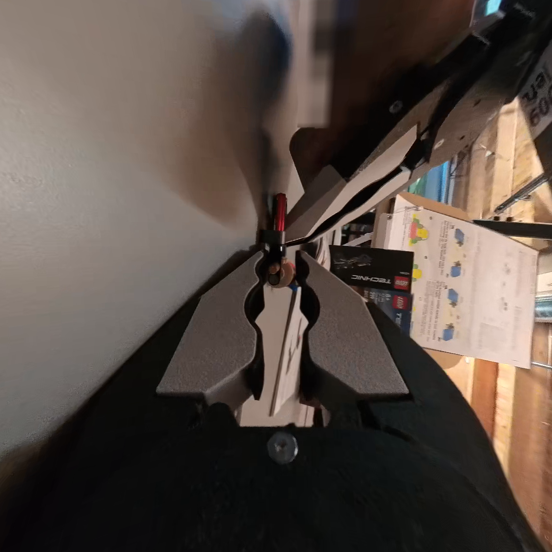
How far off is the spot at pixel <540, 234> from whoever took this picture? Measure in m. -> 0.765 m
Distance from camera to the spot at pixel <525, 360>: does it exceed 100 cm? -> no
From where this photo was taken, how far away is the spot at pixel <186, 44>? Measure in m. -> 0.079 m
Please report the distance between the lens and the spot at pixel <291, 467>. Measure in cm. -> 4.7 cm
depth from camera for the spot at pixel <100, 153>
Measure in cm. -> 6.0 cm
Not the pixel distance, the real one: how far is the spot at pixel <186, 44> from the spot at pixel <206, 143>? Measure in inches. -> 1.1 in
